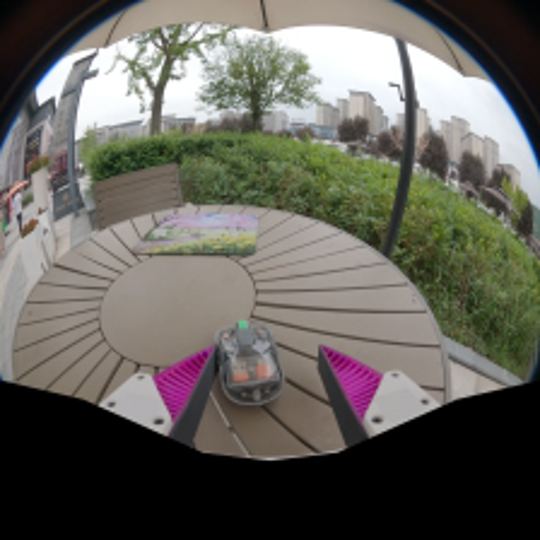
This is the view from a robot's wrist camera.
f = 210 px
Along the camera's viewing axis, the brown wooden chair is 937 mm out.
